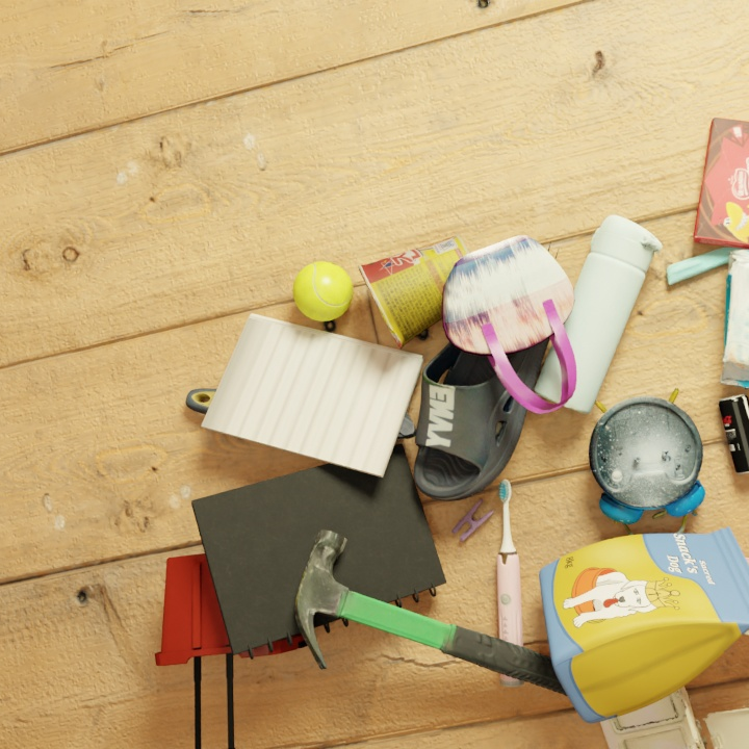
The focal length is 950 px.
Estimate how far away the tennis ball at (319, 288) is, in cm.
104.6
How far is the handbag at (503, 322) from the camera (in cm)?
94.8
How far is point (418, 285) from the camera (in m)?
0.974
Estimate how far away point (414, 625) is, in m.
0.970
